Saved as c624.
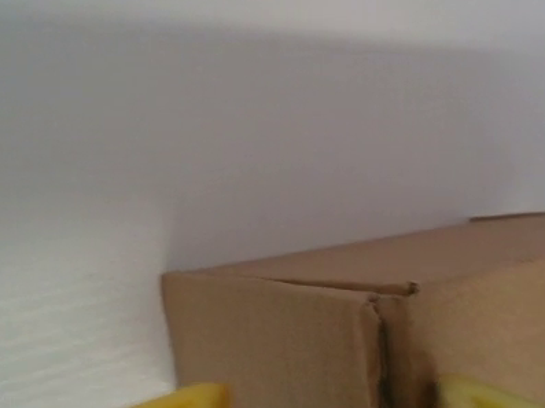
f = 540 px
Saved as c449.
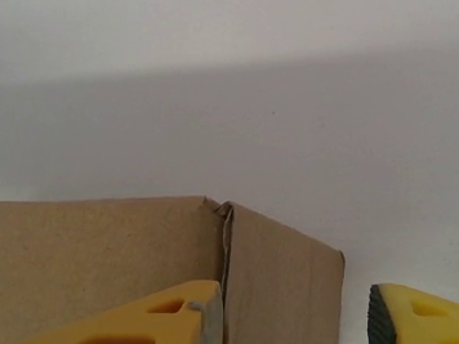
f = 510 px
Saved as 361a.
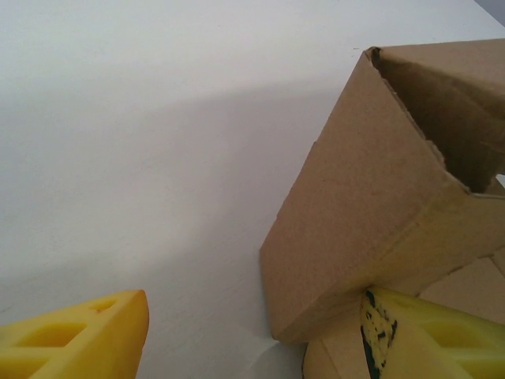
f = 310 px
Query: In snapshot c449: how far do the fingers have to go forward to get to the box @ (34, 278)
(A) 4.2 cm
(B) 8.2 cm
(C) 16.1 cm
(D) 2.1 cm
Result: (D) 2.1 cm
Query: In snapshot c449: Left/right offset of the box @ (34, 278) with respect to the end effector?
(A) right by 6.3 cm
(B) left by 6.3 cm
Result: (B) left by 6.3 cm
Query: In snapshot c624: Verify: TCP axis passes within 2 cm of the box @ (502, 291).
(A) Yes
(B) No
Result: (B) No
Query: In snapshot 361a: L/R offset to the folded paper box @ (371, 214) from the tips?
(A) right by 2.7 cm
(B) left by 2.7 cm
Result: (A) right by 2.7 cm
